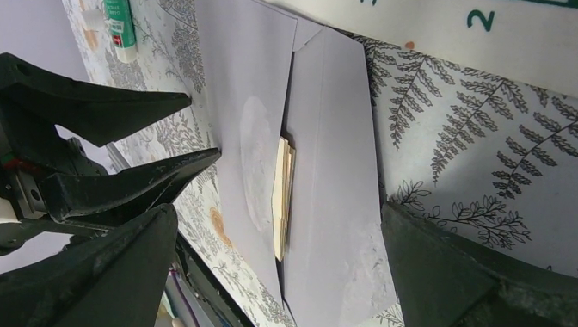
distance camera to the cream letter near [285, 194]: 20.9 cm
range to the envelope near [335, 169]: 17.1 cm
dist the envelope near [335, 169] to the glue stick near [118, 13]: 25.1 cm
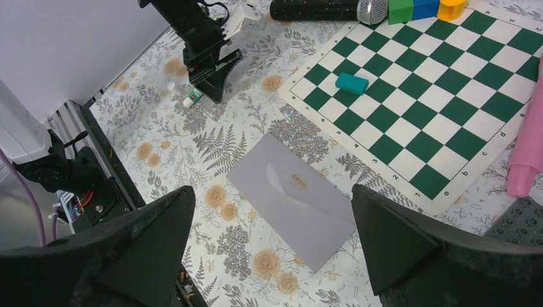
distance camera to the envelope near [301, 198]: 42.9 cm
range to the spot at [502, 80]: 39.5 cm
dist the envelope near [301, 198] to the spot at [527, 128]: 30.5 cm
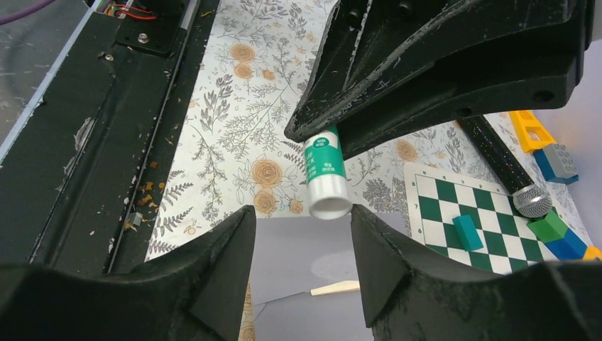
distance camera to the spot at [179, 114]: 39.8 cm
range to the light grey envelope near [305, 256]: 35.8 cm
dist the light grey envelope near [305, 256] to the letter near [337, 288]: 5.1 cm
